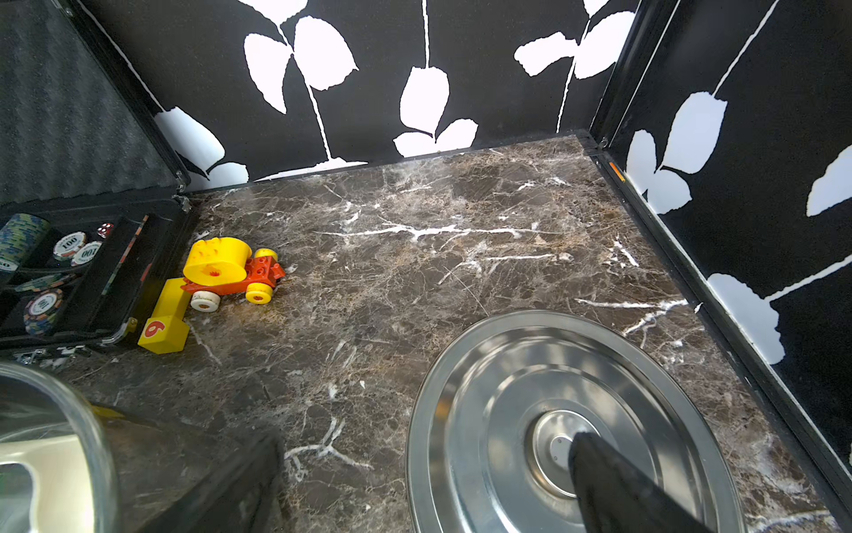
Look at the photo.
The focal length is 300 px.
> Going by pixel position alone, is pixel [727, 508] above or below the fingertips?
Below.
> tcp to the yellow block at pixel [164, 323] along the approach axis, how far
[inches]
Around 8.0 inches.
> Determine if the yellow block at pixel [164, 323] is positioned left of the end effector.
Yes.
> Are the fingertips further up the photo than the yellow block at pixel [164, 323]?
No.
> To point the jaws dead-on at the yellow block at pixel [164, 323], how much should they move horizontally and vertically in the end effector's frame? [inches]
11.1 inches left / 4.0 inches down.
